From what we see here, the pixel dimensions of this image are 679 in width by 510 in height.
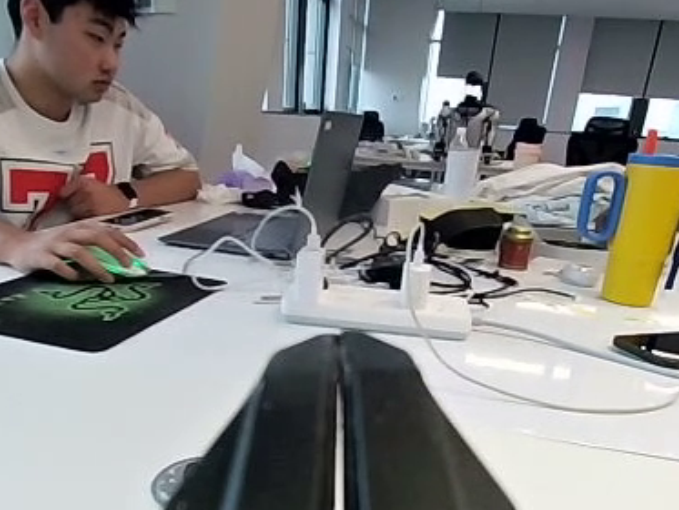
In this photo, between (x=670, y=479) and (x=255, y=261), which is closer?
(x=670, y=479)

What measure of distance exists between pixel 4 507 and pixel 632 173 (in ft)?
2.560

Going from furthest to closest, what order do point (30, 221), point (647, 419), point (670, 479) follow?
point (30, 221) → point (647, 419) → point (670, 479)

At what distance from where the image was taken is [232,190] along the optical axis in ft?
4.775

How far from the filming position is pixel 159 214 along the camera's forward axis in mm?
1168

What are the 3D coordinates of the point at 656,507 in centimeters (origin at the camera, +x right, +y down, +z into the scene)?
(20.2, 16.1, 34.0)

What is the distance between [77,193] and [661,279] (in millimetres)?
1067

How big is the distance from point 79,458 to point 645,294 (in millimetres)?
740

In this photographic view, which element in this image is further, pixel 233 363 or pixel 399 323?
pixel 399 323

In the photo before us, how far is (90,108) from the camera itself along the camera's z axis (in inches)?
47.74

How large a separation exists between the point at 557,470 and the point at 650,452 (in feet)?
0.292

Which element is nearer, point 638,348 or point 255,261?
point 638,348

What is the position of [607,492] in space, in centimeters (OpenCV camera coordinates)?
(17.6, 15.7, 35.2)

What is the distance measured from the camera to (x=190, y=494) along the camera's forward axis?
0.065 meters

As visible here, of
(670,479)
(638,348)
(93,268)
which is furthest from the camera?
(93,268)

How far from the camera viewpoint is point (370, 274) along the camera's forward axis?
2.615 feet

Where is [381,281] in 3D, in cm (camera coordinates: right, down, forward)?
(6.0, 3.9, 78.7)

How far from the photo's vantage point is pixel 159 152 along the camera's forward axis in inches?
54.20

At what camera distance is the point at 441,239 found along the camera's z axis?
1043 mm

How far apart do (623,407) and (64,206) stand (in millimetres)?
1083

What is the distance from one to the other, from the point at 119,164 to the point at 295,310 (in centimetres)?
83.3

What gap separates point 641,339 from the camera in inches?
24.46

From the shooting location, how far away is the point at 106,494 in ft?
1.017
